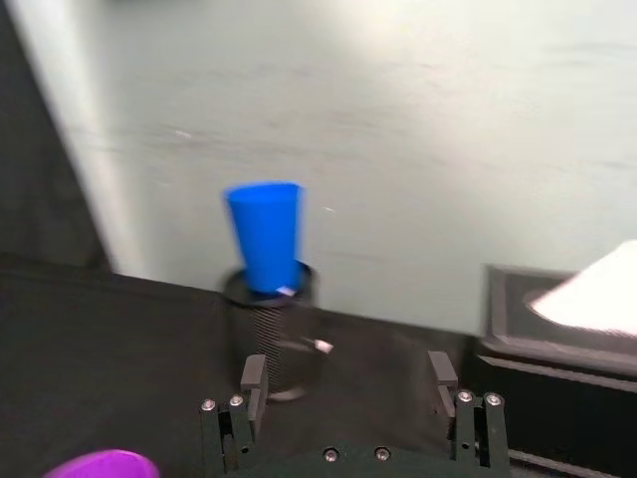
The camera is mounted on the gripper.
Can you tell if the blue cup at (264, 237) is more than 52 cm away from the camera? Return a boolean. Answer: False
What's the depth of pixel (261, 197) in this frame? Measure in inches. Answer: 13.2 in.
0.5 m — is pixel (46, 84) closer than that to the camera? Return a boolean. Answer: False
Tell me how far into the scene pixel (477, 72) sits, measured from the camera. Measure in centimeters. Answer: 55.1 cm.
